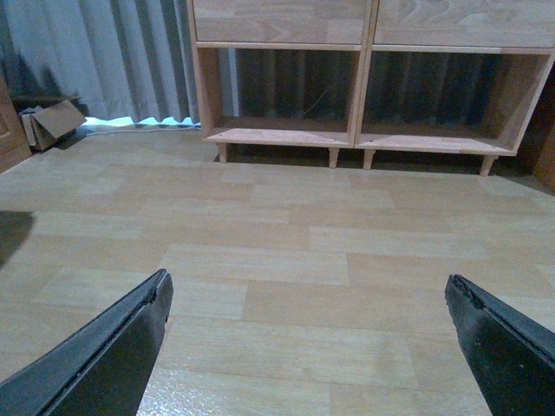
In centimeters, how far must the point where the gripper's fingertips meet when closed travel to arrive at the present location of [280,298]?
70.7

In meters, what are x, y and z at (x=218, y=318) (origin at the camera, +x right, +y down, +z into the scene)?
(-0.125, 0.227, 0.734)

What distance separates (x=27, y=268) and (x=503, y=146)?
5.371ft

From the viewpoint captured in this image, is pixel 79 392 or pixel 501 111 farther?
pixel 501 111

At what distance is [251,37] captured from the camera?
1157 mm

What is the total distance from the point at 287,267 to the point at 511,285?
544mm

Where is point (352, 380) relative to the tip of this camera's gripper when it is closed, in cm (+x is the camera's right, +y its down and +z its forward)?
(12.7, 28.2, 51.9)

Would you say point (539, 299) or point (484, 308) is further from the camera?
point (539, 299)

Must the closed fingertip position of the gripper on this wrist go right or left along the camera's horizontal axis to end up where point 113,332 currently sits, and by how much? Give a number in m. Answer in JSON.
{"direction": "left", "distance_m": 0.044}

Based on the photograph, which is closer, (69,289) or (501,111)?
(69,289)

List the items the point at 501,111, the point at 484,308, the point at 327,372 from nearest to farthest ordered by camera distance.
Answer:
the point at 484,308
the point at 327,372
the point at 501,111

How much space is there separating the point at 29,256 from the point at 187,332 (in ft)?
1.708

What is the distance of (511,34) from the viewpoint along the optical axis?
1082mm

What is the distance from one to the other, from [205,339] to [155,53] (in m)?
1.445

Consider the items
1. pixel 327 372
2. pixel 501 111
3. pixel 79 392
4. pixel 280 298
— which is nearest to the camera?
pixel 79 392

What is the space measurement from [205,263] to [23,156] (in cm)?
113.7

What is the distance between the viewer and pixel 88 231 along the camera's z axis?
99.0 cm

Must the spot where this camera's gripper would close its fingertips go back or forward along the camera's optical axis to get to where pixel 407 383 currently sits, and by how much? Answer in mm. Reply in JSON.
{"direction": "forward", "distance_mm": 512}

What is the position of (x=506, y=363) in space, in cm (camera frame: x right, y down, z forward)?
(5.2, 3.5, 7.8)

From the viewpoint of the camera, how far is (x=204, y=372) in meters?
0.631

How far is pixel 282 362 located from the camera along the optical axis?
64.9 cm

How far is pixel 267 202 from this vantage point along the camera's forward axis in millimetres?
1146

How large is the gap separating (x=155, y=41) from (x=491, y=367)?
1796 millimetres

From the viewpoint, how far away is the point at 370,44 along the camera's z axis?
44.95 inches

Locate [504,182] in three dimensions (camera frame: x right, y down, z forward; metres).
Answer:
(0.861, -0.111, 1.299)

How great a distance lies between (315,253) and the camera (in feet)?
3.030

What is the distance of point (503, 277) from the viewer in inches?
33.50
